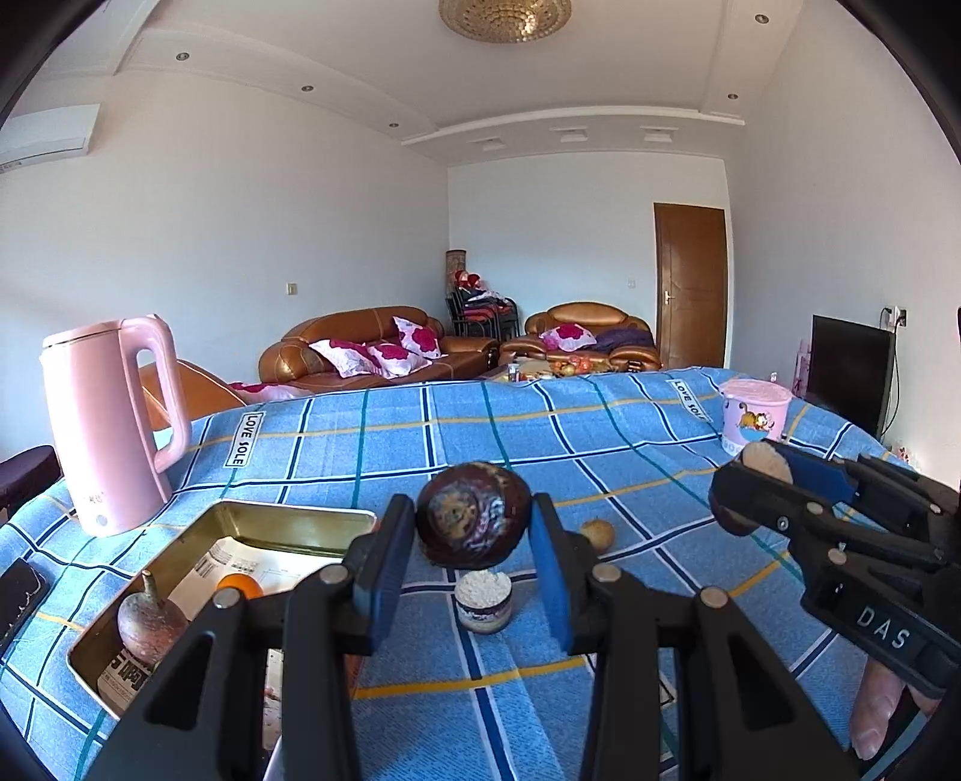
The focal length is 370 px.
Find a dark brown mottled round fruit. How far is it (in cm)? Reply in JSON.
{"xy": [473, 521], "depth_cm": 11.0}
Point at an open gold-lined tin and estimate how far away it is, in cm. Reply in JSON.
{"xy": [283, 523], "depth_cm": 24.5}
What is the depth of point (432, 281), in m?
4.15
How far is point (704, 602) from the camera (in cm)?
6.1
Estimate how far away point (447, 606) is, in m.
0.21
